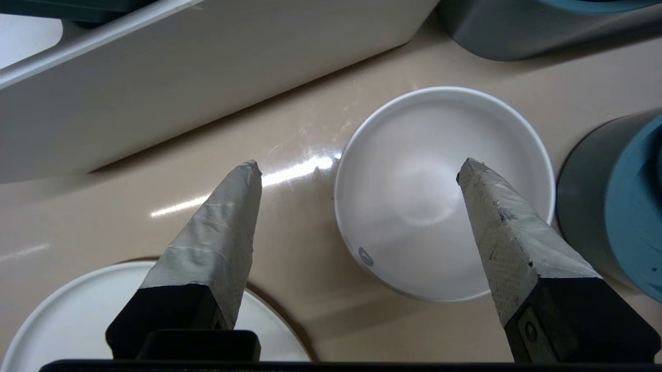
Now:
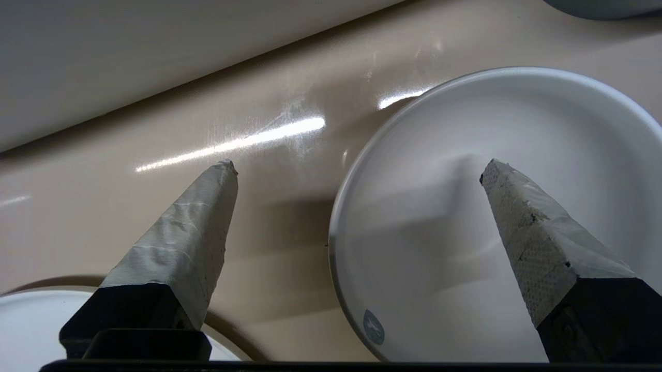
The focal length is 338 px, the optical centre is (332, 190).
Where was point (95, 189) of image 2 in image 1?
[157, 194]
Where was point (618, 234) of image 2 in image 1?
[526, 195]
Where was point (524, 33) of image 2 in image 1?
[461, 73]
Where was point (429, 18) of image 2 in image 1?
[396, 66]
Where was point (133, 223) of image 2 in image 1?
[184, 219]
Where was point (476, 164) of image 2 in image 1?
[435, 161]
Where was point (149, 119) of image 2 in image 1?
[200, 141]
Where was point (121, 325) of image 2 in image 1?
on the gripper
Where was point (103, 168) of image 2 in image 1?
[164, 178]
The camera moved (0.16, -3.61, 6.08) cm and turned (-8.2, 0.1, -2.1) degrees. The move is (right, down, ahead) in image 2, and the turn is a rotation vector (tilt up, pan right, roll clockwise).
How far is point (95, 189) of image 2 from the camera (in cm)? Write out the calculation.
Match in image 1: (157, 194)
Lens distortion: small
With the camera's turn undone = (157, 194) rotated by (8.2, -0.1, 2.1) degrees = (155, 139)
Shift in x = 155 − 95 = 60 px
Pixels from centre = 155 − 332 = -177 px
Depth = (focal length × move right − pixels from centre × move ahead) / shift = (338 × 0.16 − (-177) × 6.08) / 60 = (54.08 − (-1076.16)) / 60 = 1130.24 / 60 = 18.8 cm
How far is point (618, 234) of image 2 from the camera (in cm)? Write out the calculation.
Match in image 1: (526, 195)
Lens distortion: small
With the camera's turn undone = (526, 195) rotated by (8.2, -0.1, 2.1) degrees = (527, 154)
Shift in x = 527 − 618 = -91 px
Pixels from centre = 527 − 332 = 195 px
Depth = (focal length × move right − pixels from centre × move ahead) / shift = (338 × 0.16 − 195 × 6.08) / (-91) = (54.08 − 1185.6) / (-91) = -1131.52 / (-91) = 12.4 cm
